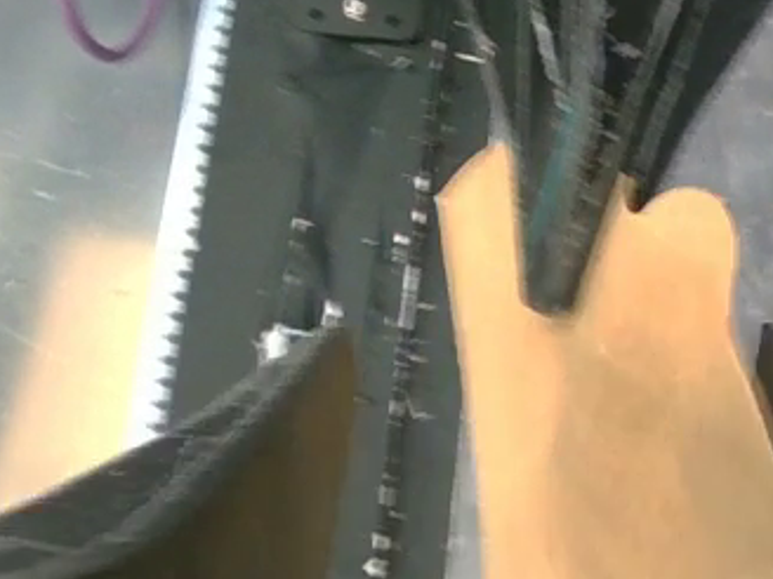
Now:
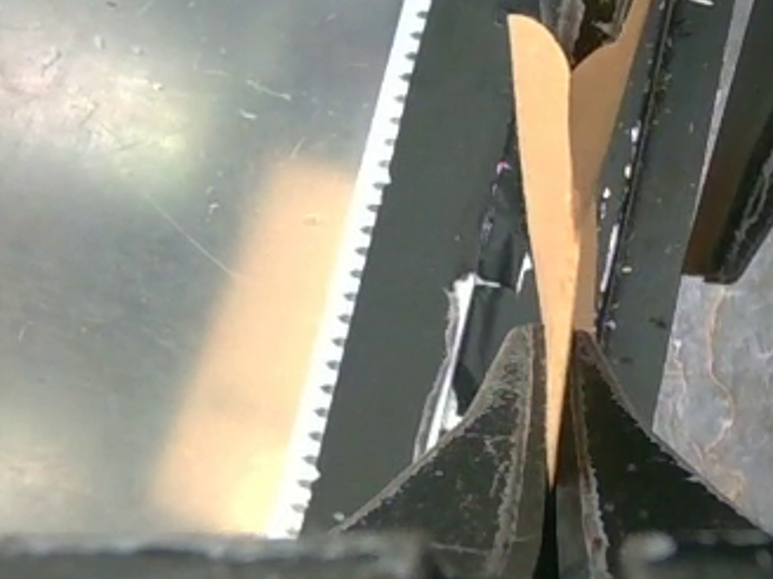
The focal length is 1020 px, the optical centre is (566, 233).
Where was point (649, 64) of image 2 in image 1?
[425, 119]
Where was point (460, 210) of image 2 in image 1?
[262, 267]
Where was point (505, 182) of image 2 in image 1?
[305, 237]
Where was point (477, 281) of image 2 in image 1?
[284, 330]
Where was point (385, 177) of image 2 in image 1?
[192, 244]
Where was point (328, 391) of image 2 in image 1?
hidden
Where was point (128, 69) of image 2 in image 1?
out of view
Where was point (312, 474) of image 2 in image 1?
hidden
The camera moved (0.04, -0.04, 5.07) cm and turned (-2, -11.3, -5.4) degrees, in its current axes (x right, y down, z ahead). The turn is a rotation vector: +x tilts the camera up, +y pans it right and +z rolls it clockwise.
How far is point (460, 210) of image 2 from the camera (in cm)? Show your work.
In image 1: (262, 267)
Lens distortion: small
Corrected for the turn = (262, 267) rotated by (2, 11.3, 5.4) degrees = (471, 212)
Parallax in x = 471 − 460 = 11 px
Pixels from centre = 471 − 566 = -95 px
Depth = (focal length × move right − pixels from centre × move ahead) ÷ parallax = (1020 × 0.04 − (-95) × 5.07) ÷ 11 = (40.8 − (-481.65)) ÷ 11 = 522.45 ÷ 11 = 47.5 cm
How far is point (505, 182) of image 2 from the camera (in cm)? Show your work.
In image 1: (305, 237)
Lens distortion: small
Corrected for the turn = (305, 237) rotated by (2, 11.3, 5.4) degrees = (514, 187)
Parallax in x = 514 − 505 = 9 px, too small to triangulate
Depth ≈ 47.3 cm
